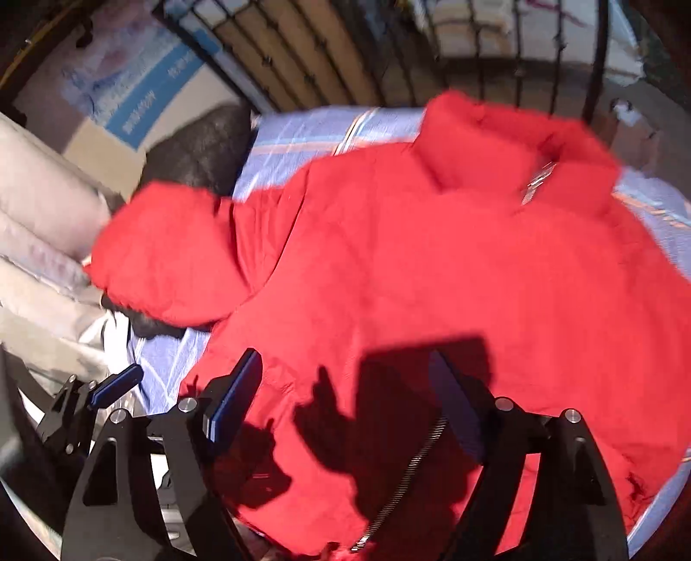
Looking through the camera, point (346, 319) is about 23.1 cm away.
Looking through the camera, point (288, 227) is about 27.5 cm away.
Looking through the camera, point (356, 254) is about 24.8 cm away.
